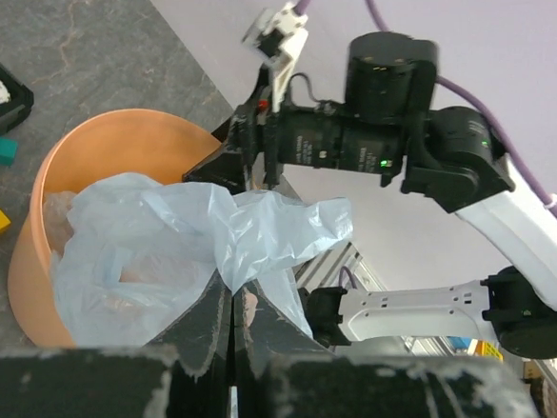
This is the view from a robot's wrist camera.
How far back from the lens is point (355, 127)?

36.3cm.

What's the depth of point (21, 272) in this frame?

39.2cm.

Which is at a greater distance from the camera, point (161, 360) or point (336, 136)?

Point (336, 136).

